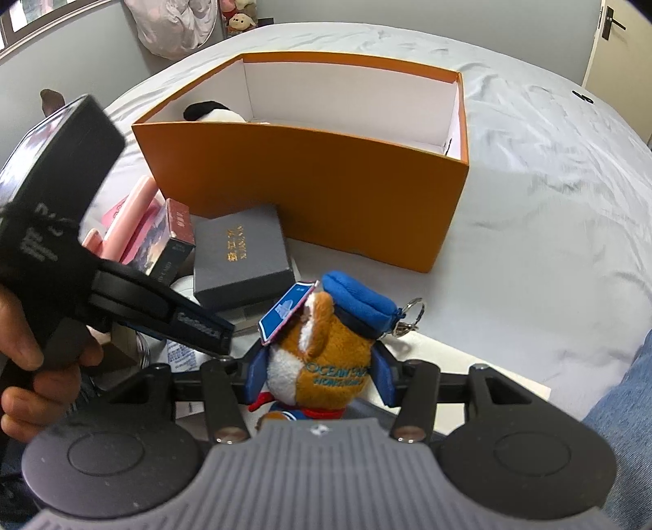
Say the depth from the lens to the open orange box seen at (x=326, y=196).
22.8 centimeters
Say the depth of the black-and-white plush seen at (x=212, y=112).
28.1 centimeters
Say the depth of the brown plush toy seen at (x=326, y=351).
12.0 centimeters
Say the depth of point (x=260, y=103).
40.1 centimeters
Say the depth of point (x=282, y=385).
12.0 centimeters
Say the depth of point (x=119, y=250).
26.6 centimeters
